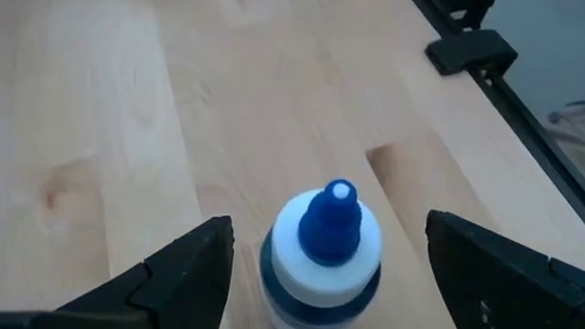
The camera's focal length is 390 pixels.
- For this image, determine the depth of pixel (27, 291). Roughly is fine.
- 16 centimetres
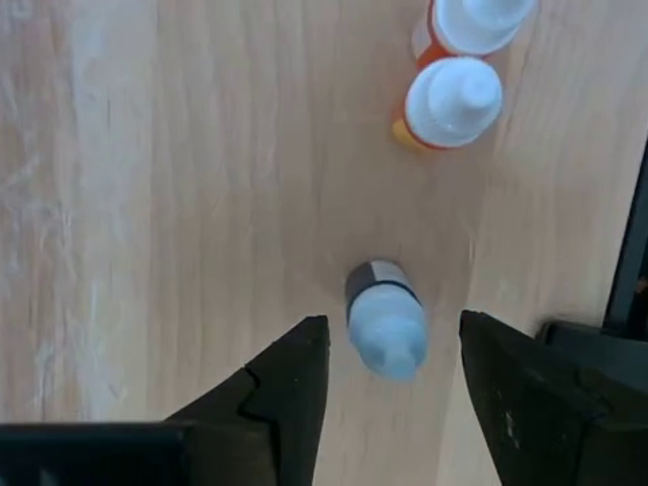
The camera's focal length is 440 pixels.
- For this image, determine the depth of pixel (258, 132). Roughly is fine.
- 12 centimetres
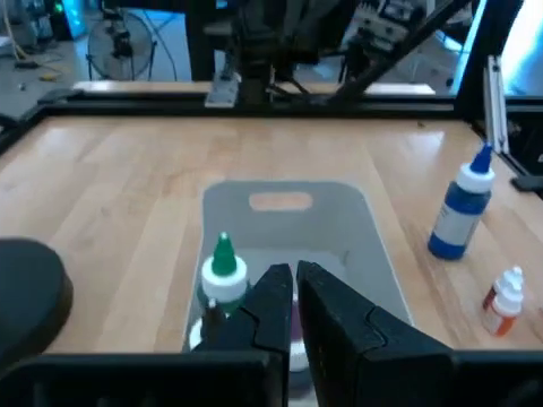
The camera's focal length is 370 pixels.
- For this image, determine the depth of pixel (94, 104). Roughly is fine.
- 61 centimetres
